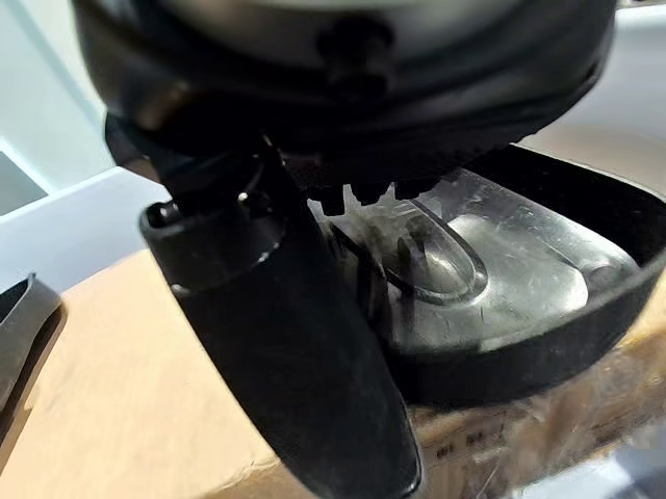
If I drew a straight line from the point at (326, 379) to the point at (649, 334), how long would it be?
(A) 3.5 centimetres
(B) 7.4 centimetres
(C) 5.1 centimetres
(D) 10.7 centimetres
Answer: (D) 10.7 centimetres
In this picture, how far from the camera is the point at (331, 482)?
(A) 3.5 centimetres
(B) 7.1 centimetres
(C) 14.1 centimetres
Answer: (B) 7.1 centimetres
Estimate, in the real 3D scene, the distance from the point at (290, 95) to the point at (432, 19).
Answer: 2.1 centimetres
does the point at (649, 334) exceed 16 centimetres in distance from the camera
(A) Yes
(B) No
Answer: (B) No
